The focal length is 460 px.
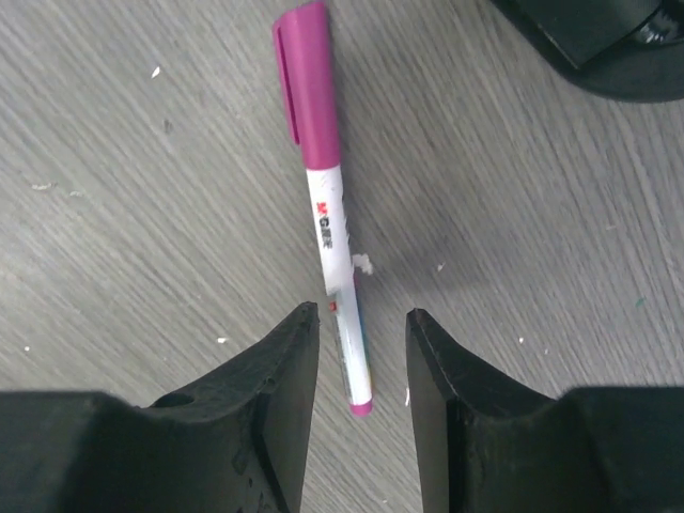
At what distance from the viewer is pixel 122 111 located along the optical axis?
0.138m

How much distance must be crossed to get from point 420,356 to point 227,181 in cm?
8.1

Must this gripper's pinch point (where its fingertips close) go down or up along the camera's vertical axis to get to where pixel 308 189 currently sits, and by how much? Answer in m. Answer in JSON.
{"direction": "up", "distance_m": 0.041}

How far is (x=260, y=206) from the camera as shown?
14.9 cm

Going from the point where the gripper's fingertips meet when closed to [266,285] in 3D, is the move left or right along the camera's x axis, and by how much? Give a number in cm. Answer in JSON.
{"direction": "left", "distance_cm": 3.2}

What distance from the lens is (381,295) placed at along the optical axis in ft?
0.533

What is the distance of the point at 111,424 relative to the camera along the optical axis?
0.039m

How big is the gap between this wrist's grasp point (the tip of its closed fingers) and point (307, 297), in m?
0.025

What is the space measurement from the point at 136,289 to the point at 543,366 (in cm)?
15.4

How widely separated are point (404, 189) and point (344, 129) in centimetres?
2.6

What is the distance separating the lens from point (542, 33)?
10.4cm

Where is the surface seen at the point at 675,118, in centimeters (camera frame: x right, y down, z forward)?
(9.6, -4.0, 12.6)

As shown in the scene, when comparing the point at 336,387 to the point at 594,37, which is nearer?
the point at 594,37

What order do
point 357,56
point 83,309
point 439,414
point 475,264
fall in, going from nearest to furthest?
point 439,414, point 357,56, point 475,264, point 83,309

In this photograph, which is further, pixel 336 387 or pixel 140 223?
pixel 336 387

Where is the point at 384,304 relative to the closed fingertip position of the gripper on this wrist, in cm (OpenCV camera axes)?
(0.9, -0.3, 1.5)

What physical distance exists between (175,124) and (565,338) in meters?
0.151

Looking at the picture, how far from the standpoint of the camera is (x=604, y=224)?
0.143 metres

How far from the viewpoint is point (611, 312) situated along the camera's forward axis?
0.159 metres

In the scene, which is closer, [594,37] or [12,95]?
[594,37]

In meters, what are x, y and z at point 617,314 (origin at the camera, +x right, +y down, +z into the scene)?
(0.099, 0.021, 0.159)

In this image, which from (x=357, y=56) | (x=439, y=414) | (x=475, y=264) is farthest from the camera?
(x=475, y=264)

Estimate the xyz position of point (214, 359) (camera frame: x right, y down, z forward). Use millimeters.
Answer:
(-49, 40, 183)

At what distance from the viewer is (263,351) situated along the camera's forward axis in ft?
0.343

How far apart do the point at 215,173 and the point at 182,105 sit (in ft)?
0.070

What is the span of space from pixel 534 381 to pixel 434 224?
0.081 meters

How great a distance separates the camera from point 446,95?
12.8cm
